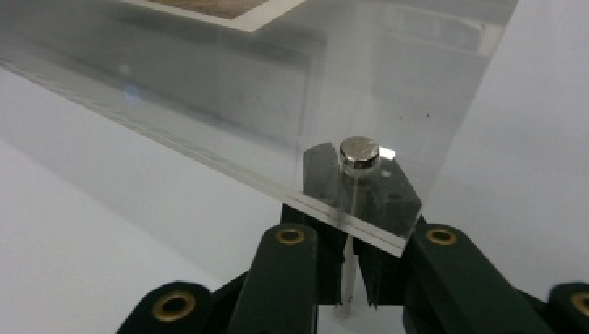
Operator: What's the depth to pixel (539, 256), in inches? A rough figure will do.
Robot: 5 inches
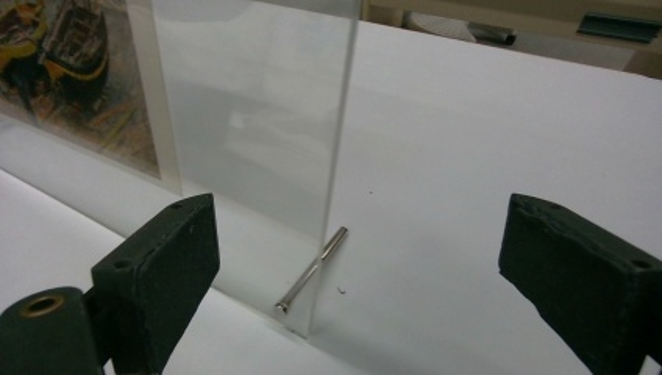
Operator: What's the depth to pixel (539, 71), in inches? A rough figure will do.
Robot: 15 inches
